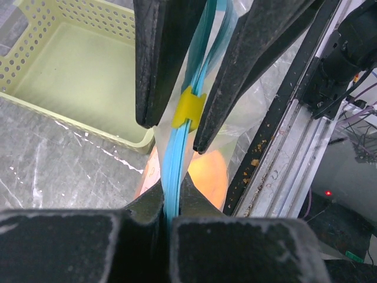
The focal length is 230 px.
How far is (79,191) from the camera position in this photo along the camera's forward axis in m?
0.37

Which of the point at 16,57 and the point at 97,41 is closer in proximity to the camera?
the point at 16,57

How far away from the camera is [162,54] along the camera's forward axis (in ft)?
0.25

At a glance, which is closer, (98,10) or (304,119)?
(98,10)

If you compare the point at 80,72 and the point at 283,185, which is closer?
the point at 283,185

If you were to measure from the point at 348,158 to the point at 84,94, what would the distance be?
0.88 metres

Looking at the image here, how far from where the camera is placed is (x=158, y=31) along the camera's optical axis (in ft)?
0.23

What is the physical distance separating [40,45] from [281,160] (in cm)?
48.6

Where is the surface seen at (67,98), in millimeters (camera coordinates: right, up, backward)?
(-215, 79, -408)

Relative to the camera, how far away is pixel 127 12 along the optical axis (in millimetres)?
374

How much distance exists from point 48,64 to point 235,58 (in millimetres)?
467

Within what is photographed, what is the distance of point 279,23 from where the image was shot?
6.0 cm

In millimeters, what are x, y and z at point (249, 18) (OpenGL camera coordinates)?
(16, 33, -61)

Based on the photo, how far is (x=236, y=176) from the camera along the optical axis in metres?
0.40

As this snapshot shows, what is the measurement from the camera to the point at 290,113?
428mm

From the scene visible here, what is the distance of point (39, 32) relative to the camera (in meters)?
0.41

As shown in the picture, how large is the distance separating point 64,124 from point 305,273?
1.426 feet
